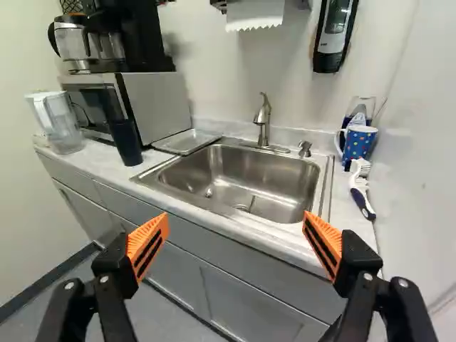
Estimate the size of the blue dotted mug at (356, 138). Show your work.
Real span ≈ 11.8 cm
Edge pixels: (352, 125), (363, 158)
Apparent span = √((363 − 352)² + (158 − 125)²) = 35 px
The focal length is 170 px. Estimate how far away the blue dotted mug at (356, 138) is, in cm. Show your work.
Depth = focal length × real span / apparent span = 170 × 11.8 / 35 = 57.3 cm
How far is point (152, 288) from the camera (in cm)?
100.8
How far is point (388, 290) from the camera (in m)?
0.099
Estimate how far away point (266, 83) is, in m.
0.772
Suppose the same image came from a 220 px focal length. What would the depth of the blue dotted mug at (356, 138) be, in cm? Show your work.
Depth = focal length × real span / apparent span = 220 × 11.8 / 35 = 74.2 cm
